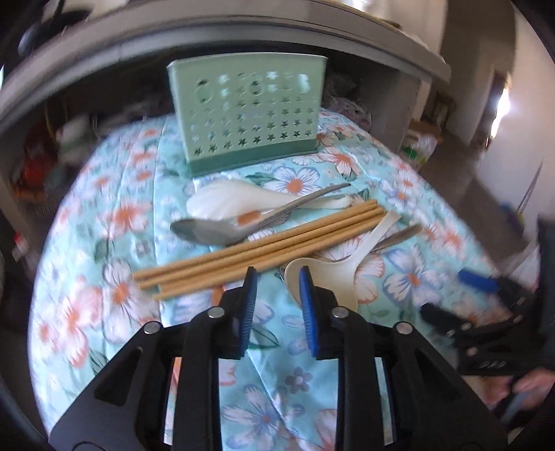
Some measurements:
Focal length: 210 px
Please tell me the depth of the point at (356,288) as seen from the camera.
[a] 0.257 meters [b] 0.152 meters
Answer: b
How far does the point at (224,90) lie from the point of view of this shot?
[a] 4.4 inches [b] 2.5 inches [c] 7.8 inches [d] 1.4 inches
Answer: c
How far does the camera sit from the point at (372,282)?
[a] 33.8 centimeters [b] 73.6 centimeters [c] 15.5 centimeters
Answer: c
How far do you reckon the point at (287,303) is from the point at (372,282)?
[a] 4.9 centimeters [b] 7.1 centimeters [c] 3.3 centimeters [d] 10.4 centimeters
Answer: b
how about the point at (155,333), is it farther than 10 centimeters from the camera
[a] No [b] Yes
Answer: a
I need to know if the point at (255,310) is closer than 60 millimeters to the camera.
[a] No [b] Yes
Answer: a
